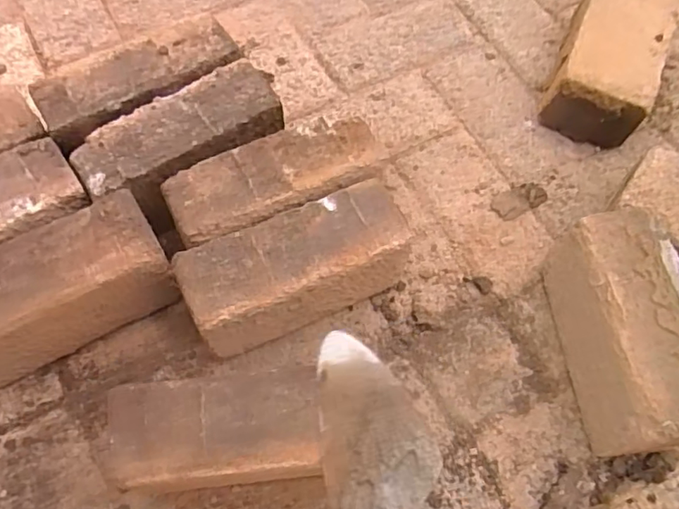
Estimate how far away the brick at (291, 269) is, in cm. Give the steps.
Endpoints: (190, 314), (408, 226)
Real size ≈ 22.8 cm
Size in pixels = √((408 − 190)² + (314 − 226)²) = 235 px
Focal length ≈ 550 px
Distance from the camera = focal length × real size ÷ size in pixels = 550 × 22.8 ÷ 235 = 53.4 cm
